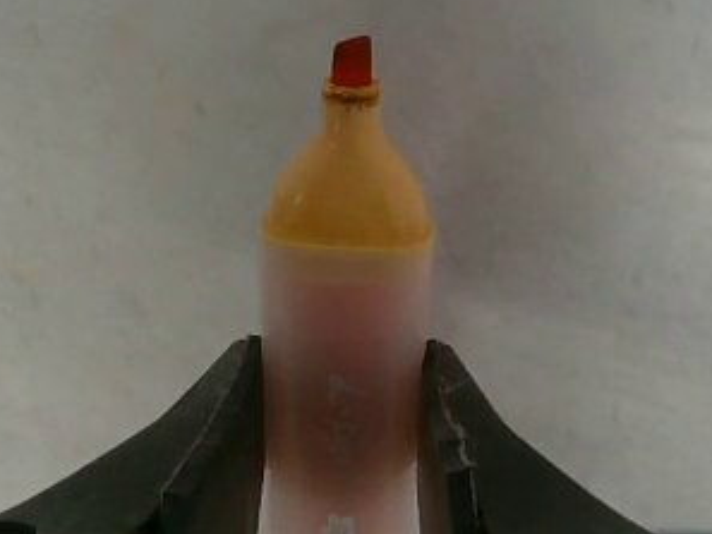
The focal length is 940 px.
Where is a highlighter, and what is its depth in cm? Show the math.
Pixel: (348, 219)
Edge pixels: (263, 338), (424, 348)
Span in the image = √((424 − 263)² + (348 − 338)²) = 161 px
True span ≈ 2.3 cm
Distance = focal length × true span / span in the image = 940 × 2.3 / 161 = 13.4 cm
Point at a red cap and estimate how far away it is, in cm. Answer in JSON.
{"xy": [353, 56], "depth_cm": 12.6}
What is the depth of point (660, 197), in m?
0.151
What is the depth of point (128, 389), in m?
0.194
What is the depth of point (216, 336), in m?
0.183
